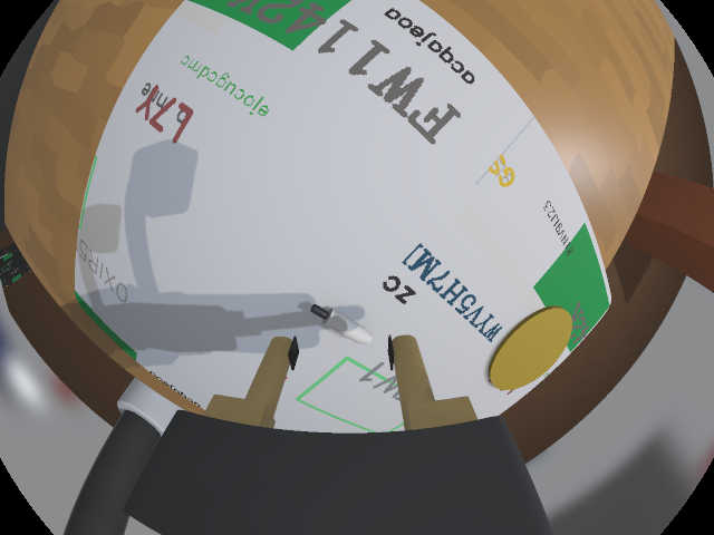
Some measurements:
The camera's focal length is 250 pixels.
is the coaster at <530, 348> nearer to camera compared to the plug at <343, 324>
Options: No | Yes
No
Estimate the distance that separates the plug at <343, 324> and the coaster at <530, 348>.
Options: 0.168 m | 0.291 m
0.168 m
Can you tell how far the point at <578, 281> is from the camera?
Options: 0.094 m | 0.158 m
0.158 m
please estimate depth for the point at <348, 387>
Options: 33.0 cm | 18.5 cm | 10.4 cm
18.5 cm
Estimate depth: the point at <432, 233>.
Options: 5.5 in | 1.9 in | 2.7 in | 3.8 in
5.5 in
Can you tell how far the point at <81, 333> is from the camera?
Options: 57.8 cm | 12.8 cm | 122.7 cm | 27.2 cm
122.7 cm
